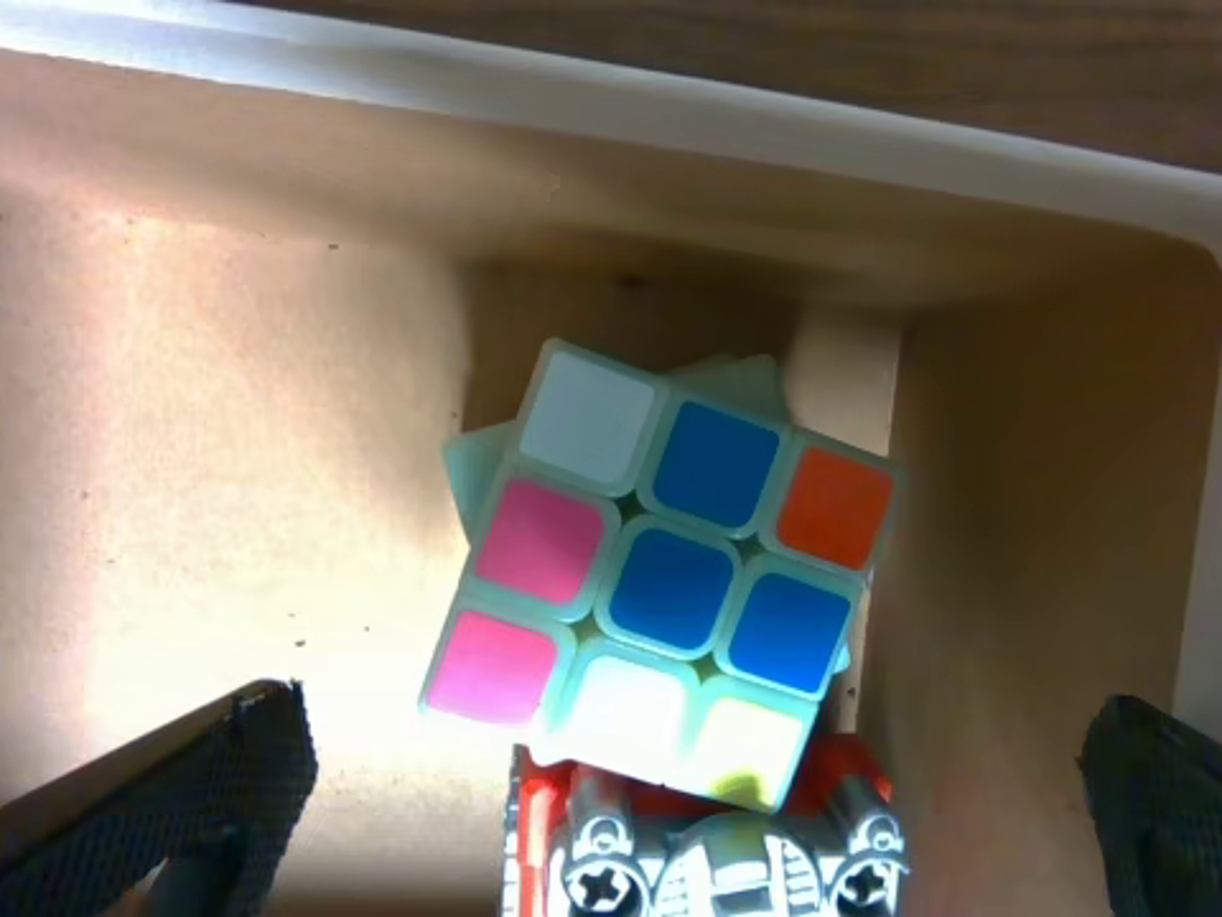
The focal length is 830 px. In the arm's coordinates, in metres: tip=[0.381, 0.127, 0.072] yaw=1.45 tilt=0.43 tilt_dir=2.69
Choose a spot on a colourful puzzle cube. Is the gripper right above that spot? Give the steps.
Colourful puzzle cube: pixel (663, 571)
Spot straight below the gripper: (662, 694)
Offset right in the picture ≈ 0.000 m
Offset up in the picture ≈ 0.018 m
Picture right, in the arm's axes = (cos(yaw), sin(yaw)) = (cos(1.45), sin(1.45)) = (0.121, 0.993)
Picture up, in the arm's axes = (-sin(yaw), cos(yaw)) = (-0.993, 0.121)
Move = offset right × picture right + offset up × picture up = 0.000 × (0.121, 0.993) + 0.018 × (-0.993, 0.121) = (-0.018, 0.002) m
New position = tip + move = (0.381, 0.127) + (-0.018, 0.002) = (0.363, 0.129) m
Length of the move = √((-0.018)² + 0.002²) = 0.018 m
Lined up (within 0.02 m)? 0.018 < 0.02, so yes
